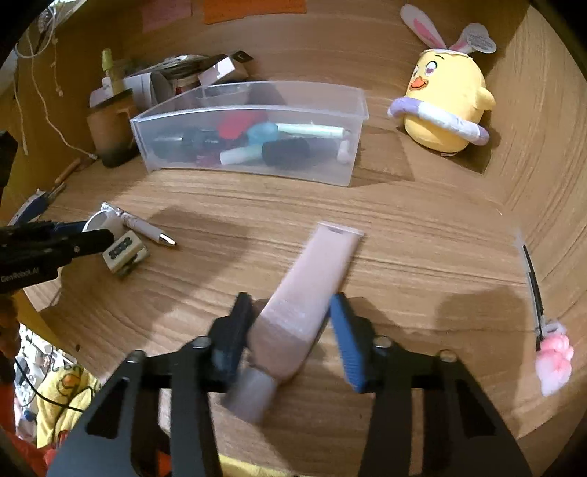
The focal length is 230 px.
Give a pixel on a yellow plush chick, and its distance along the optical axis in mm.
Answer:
(448,110), 198 mm

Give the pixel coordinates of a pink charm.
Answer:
(554, 363)

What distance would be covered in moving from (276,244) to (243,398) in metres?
0.10

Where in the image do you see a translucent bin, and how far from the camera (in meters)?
[249,165], 0.218 meters

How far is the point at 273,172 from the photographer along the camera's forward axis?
0.22 meters

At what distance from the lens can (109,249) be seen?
0.14m

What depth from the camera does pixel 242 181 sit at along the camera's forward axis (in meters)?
0.22

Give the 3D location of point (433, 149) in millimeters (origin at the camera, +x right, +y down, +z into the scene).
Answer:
(215, -141, 267)

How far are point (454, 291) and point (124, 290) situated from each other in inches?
9.48

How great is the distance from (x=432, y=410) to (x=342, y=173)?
191 millimetres

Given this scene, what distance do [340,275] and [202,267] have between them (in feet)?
0.30

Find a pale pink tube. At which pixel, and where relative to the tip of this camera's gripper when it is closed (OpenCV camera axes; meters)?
[312, 279], offset (0.013, -0.015, 0.005)

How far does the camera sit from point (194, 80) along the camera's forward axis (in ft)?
1.03

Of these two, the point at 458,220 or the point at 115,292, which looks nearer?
the point at 115,292

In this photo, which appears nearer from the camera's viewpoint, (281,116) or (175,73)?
(281,116)

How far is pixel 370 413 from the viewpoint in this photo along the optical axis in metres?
0.08

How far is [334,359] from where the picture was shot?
107 mm

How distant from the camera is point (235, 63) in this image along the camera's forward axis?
1.007 ft

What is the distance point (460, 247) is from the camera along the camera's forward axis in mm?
155

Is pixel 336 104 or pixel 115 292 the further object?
pixel 336 104

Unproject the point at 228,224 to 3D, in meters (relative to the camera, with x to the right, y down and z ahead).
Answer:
(-0.049, -0.016, 0.176)
